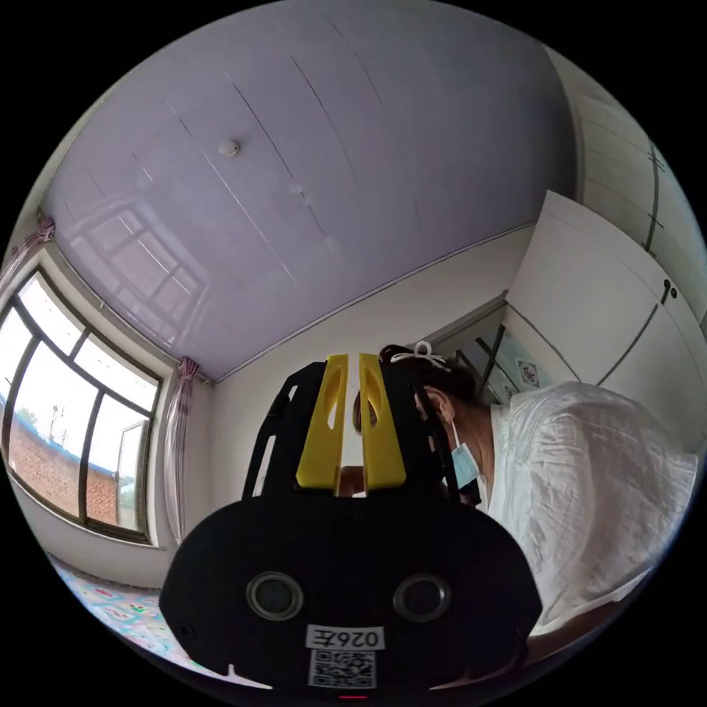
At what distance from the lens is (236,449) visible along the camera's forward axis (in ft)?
7.134

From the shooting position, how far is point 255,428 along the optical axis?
2235 mm

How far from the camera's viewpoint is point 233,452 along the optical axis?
2158mm

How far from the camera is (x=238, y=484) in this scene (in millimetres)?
1892

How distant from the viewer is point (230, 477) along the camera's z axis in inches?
77.60
